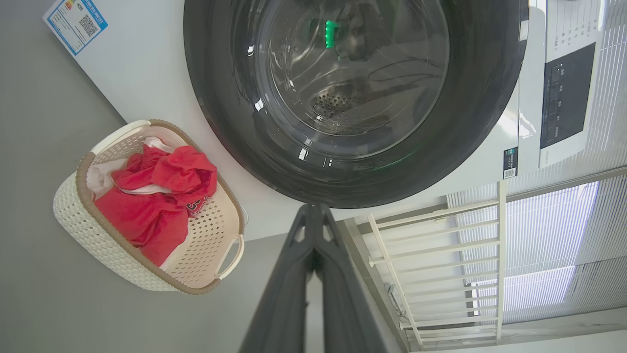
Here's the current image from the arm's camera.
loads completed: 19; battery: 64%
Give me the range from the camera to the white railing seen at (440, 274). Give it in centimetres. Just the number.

196.6

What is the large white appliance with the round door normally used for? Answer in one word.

Washing

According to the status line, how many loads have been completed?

19 loads have been completed.

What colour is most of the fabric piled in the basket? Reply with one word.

Red

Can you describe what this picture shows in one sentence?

A gripper points toward a front-loading washing machine, with a basket of clothes on one side and a white rack on the other.

